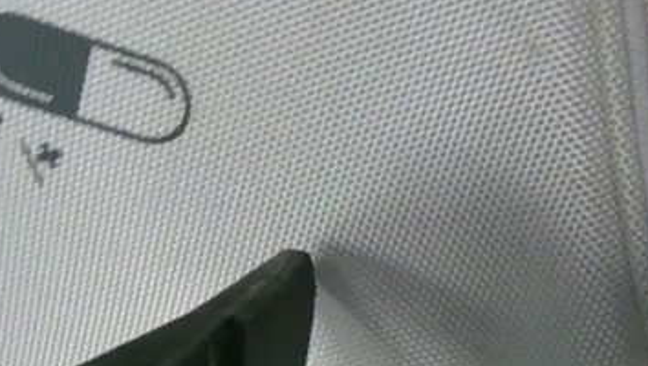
the camera and the spot at x=614, y=185 less than 8 inches apart?
a: Yes
b: No
a: Yes
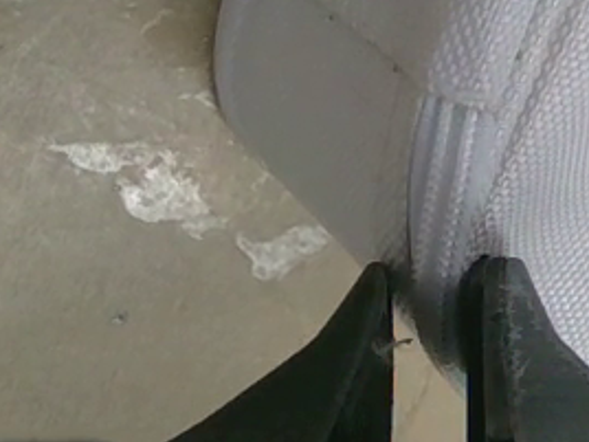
the camera and the spot at x=194, y=214 less than 3.5 inches apart?
a: Yes
b: No
b: No
